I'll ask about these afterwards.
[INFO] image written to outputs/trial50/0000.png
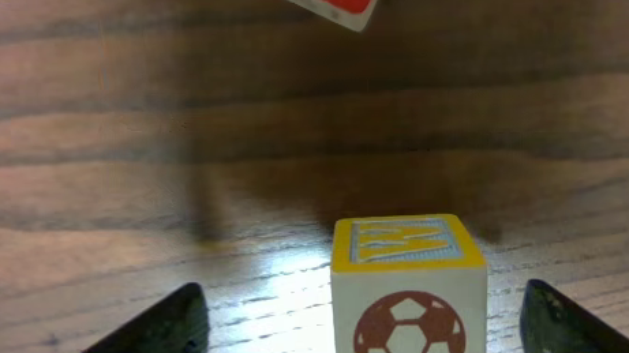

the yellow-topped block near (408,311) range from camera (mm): 82
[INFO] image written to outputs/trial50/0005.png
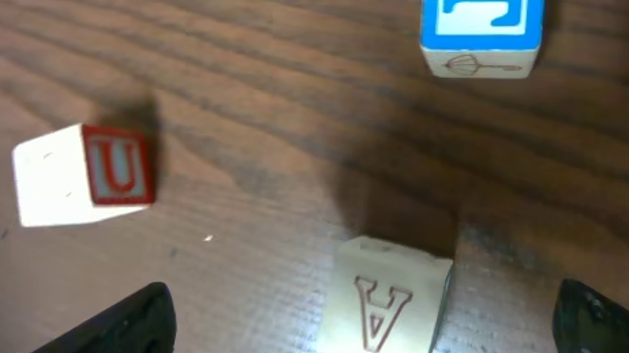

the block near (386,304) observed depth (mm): 115
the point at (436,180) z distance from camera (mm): 141
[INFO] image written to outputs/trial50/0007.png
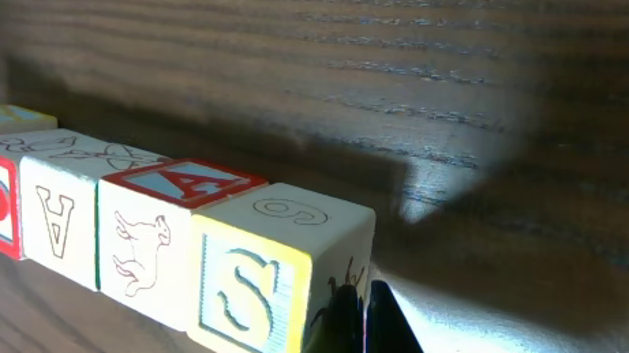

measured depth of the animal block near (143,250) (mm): 99
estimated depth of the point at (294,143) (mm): 113
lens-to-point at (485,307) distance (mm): 97
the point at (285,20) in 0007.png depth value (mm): 107
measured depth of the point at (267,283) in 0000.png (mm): 117
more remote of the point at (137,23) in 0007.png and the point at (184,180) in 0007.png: point at (137,23) in 0007.png
